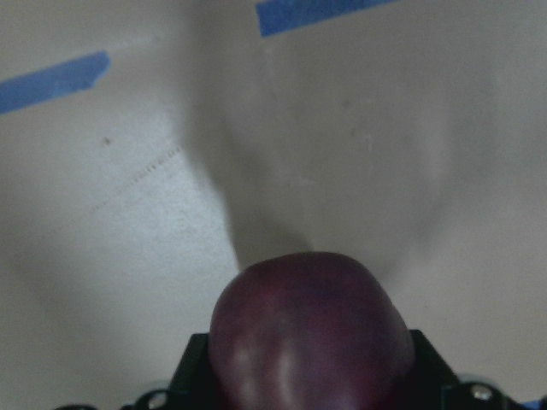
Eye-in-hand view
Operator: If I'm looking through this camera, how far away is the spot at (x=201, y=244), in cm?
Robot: Looks like 17.0 cm.
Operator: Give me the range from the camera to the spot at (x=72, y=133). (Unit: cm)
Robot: It's roughly 14.4 cm from the lens.
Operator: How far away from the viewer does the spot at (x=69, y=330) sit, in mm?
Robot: About 195 mm from the camera.
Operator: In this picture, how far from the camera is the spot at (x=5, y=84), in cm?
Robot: I'd say 13.5 cm.
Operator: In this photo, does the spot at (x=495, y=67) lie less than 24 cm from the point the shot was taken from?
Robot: yes
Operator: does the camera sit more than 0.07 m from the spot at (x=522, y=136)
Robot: yes
